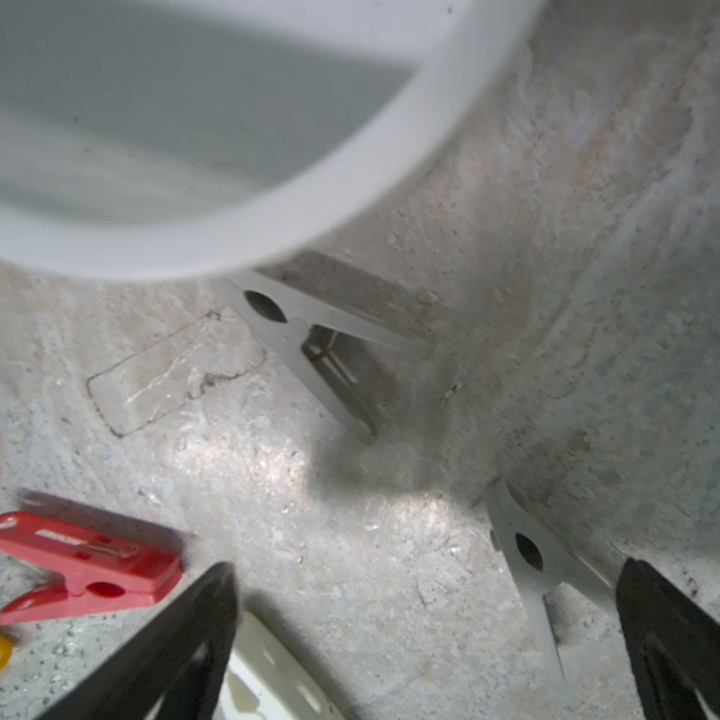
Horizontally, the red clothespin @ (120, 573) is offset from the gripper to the left.
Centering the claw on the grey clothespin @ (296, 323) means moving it 3.4 cm left and 4.6 cm up.
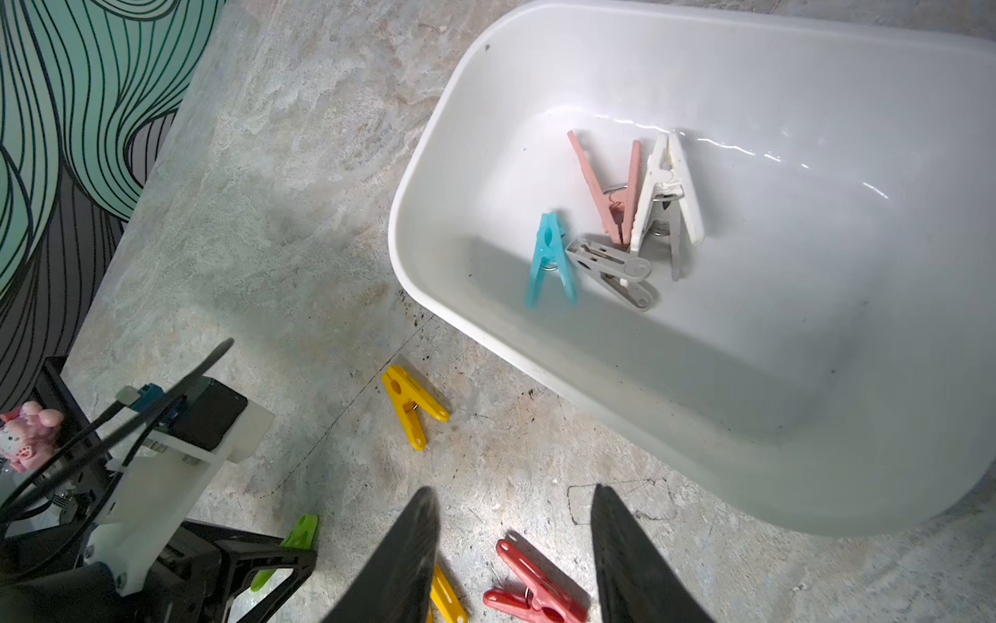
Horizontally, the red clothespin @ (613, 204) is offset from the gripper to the right.
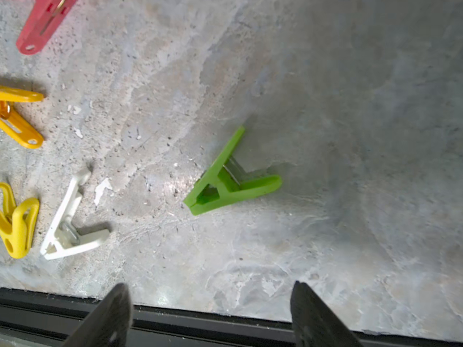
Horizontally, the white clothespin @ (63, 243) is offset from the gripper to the left.
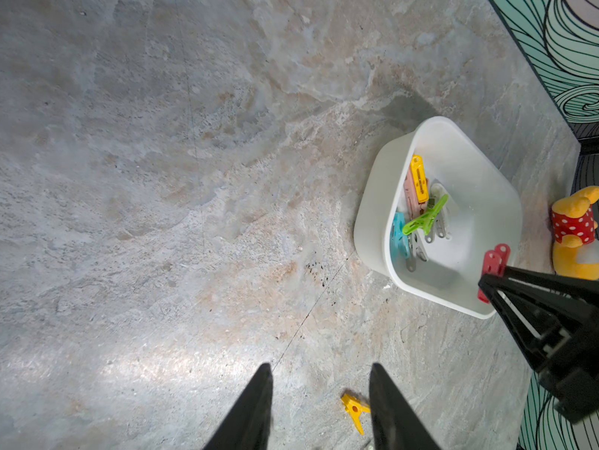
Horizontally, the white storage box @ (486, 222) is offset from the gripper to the right.
